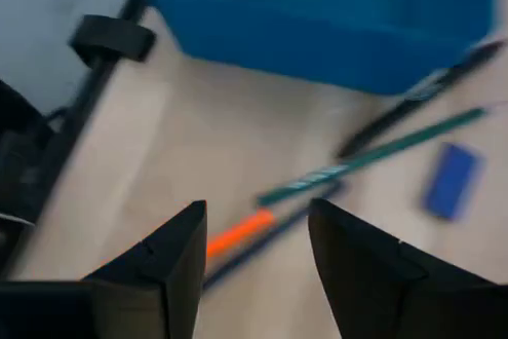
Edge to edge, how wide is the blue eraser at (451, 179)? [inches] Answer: approximately 1.0 inches
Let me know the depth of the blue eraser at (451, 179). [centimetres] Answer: approximately 19.7 centimetres
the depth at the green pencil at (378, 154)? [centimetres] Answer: approximately 20.8 centimetres
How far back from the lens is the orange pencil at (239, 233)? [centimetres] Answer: approximately 19.5 centimetres
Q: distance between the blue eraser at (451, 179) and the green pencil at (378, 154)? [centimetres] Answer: approximately 4.3 centimetres
